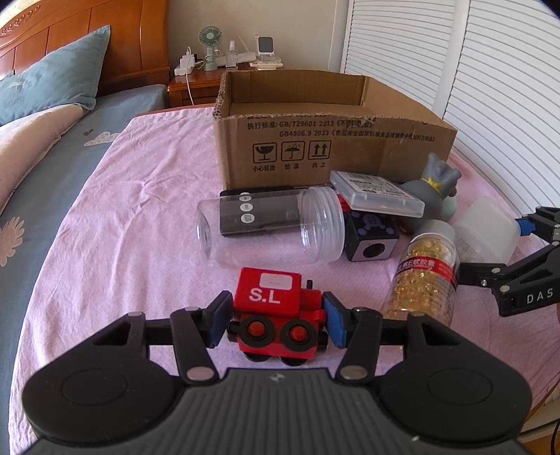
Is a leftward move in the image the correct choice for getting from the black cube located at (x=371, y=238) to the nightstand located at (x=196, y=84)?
yes

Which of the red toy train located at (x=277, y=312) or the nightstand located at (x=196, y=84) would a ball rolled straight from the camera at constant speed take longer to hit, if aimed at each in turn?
the nightstand

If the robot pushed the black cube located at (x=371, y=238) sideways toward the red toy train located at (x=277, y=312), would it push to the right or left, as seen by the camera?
left

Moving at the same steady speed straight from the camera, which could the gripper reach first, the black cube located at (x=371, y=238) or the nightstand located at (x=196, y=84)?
the black cube

